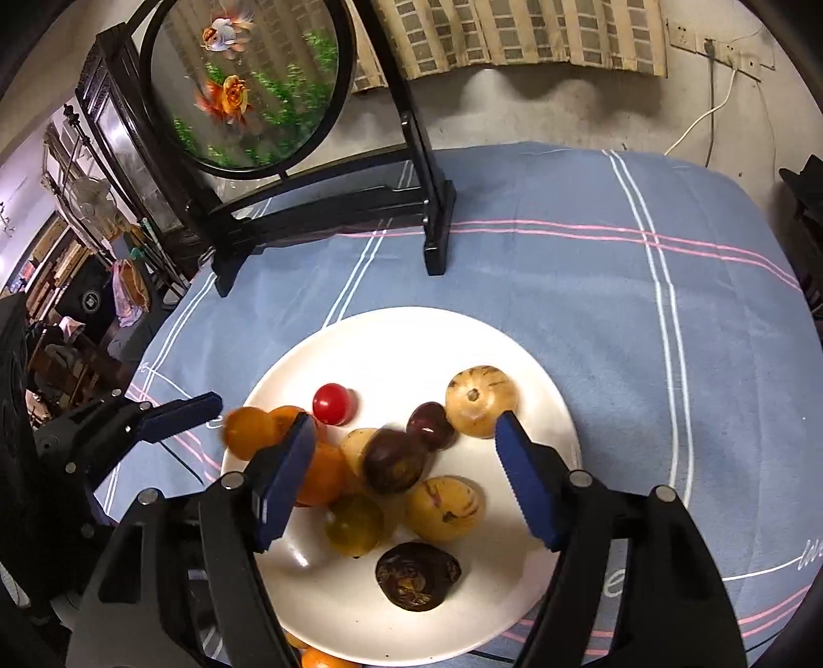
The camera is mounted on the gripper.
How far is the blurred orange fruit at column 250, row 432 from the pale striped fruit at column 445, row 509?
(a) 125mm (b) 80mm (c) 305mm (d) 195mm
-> (a)
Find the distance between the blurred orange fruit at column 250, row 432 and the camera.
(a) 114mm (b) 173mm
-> (b)
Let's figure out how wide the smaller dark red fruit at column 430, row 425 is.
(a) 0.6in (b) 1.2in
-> (b)
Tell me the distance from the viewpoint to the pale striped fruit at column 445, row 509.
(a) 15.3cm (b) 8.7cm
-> (a)
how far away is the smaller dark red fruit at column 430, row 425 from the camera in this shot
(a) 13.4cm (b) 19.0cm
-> (b)
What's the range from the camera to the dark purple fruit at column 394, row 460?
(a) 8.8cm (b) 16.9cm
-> (b)
